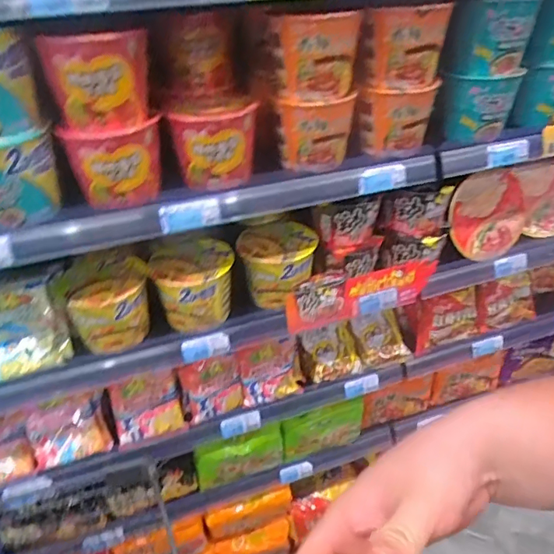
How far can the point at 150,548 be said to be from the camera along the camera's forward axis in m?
1.06

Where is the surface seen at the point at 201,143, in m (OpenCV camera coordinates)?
(-0.100, -0.178, 0.654)

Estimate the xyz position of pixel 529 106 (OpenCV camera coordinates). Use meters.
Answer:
(0.407, -0.275, 0.788)

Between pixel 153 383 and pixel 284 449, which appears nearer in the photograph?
pixel 153 383

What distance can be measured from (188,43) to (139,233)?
1.013ft

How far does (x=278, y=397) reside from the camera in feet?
3.22

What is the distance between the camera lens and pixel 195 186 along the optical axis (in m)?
0.70

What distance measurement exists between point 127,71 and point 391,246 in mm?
547

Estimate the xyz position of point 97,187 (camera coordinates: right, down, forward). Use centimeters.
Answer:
(-23.4, -11.7, 63.9)

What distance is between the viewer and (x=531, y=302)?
1126 mm

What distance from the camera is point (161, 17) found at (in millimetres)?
681

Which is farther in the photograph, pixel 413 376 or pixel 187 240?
pixel 413 376

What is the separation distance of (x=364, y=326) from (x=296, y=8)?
0.64 meters

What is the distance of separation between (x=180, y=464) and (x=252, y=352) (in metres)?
0.28

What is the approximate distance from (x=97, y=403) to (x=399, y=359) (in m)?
0.61

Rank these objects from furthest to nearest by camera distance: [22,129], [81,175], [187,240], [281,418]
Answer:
[281,418]
[187,240]
[81,175]
[22,129]

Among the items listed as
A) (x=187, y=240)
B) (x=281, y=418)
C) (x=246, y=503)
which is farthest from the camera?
(x=246, y=503)

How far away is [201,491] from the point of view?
3.447ft

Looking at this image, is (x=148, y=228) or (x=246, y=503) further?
(x=246, y=503)

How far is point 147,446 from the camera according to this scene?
91.8cm

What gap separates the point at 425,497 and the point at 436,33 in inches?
23.43

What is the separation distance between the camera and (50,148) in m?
0.61

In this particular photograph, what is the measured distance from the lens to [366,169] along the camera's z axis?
76.2 cm
